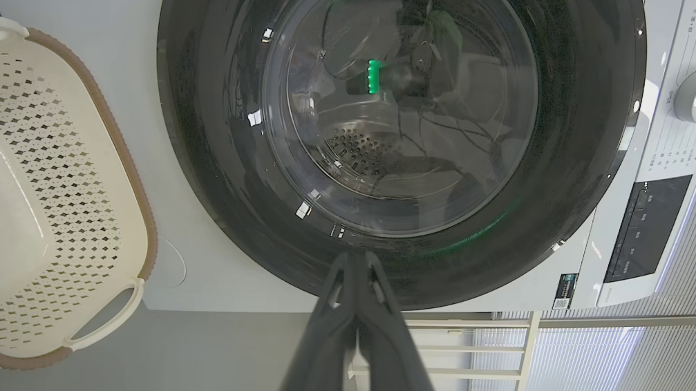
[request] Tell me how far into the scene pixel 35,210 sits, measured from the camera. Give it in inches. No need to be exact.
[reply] 16
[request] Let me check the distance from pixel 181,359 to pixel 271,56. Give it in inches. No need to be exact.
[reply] 23
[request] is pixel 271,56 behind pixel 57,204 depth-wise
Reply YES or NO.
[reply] NO
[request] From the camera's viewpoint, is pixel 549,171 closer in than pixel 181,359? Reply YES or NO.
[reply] YES
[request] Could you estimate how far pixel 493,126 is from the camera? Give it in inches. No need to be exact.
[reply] 13
